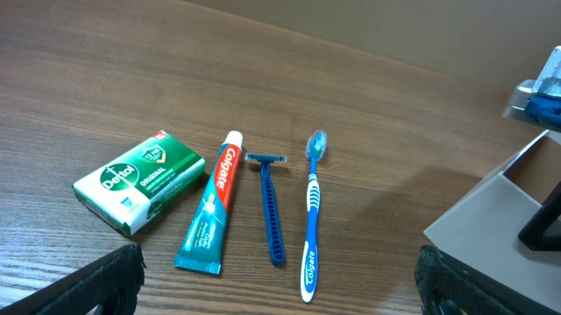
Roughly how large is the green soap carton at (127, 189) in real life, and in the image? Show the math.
Actual size ≈ 8.6 cm
Edges: (97, 214), (183, 145)
Size in the image = √((183 − 97)² + (214 − 145)²) = 110 px
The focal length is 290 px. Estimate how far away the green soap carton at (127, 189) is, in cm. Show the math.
Distance = focal length × actual size ÷ size in the image = 290 × 8.6 ÷ 110 = 22.7 cm
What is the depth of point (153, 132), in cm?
29.7
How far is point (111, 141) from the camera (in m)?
0.274
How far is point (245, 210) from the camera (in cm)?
26.4
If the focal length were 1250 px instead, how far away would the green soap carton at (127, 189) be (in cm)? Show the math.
Distance = focal length × actual size ÷ size in the image = 1250 × 8.6 ÷ 110 = 97.7 cm
